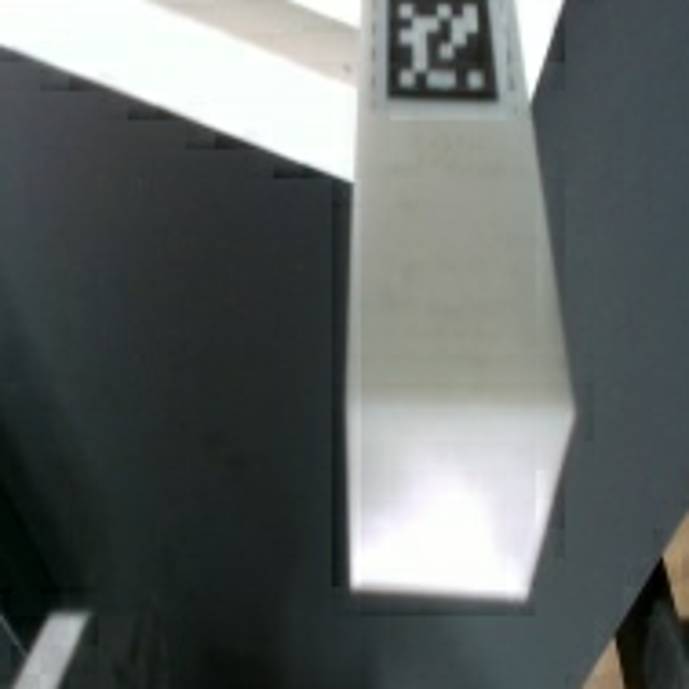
Question: please estimate depth for point [231, 140]
a: 11.1 cm
b: 22.7 cm
Answer: b: 22.7 cm

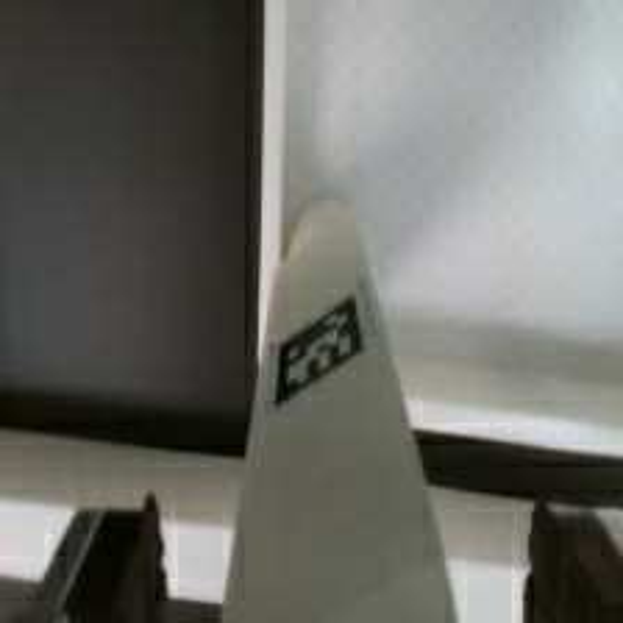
Question: please estimate depth for point [251, 137]
a: 34.0 cm
b: 9.0 cm
c: 17.4 cm
Answer: c: 17.4 cm

